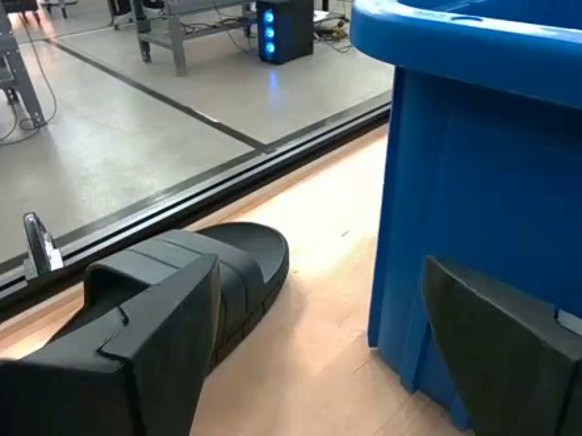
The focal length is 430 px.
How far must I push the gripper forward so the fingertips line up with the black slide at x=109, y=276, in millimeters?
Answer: Projected onto the approach axis, the distance from the fingertips to the black slide at x=109, y=276 comes to 138 millimeters.
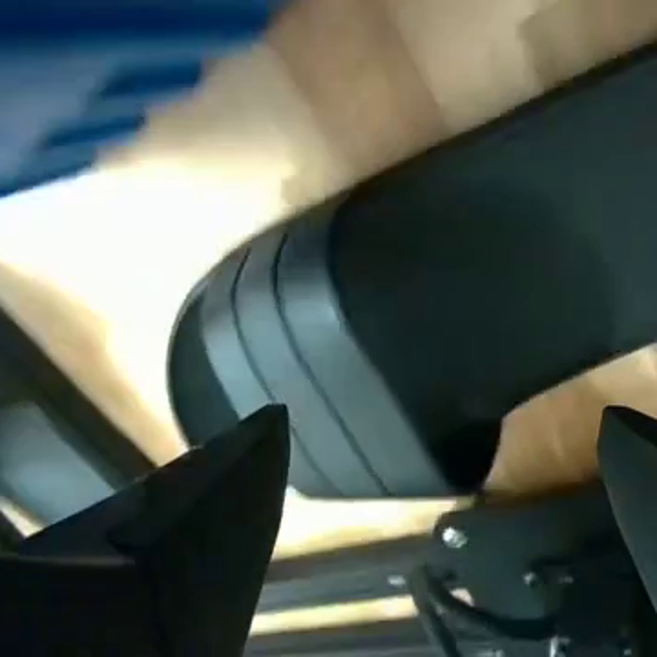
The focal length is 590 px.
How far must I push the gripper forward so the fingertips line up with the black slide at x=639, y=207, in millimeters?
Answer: Projected onto the approach axis, the distance from the fingertips to the black slide at x=639, y=207 comes to 70 millimeters.
